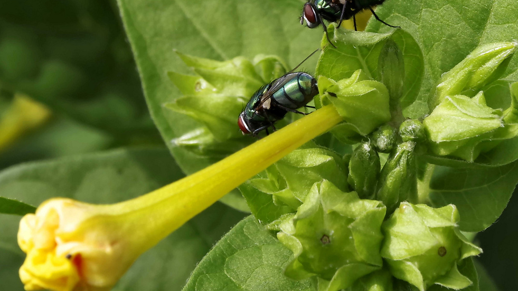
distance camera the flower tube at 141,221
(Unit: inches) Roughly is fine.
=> 6
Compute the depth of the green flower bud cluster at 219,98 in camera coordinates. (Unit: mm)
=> 154
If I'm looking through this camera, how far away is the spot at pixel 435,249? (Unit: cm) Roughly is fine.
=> 14
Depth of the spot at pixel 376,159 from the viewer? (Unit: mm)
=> 151
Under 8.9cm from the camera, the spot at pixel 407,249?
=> no
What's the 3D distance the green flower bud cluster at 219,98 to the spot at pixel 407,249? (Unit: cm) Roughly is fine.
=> 3
